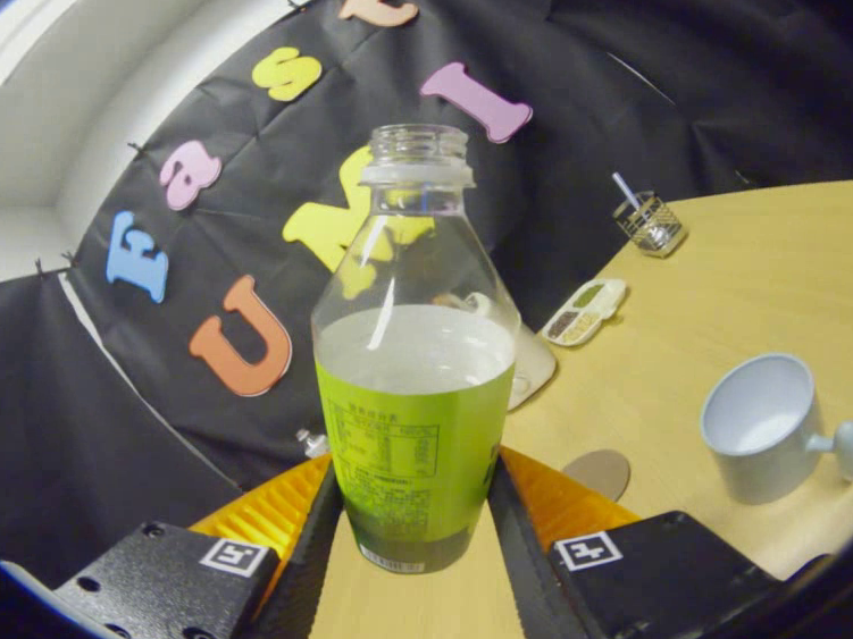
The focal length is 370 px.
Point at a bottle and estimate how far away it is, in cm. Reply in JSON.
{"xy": [412, 338], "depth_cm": 9.2}
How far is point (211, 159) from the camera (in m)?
0.872
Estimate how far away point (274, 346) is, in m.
0.901
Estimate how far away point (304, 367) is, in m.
0.889
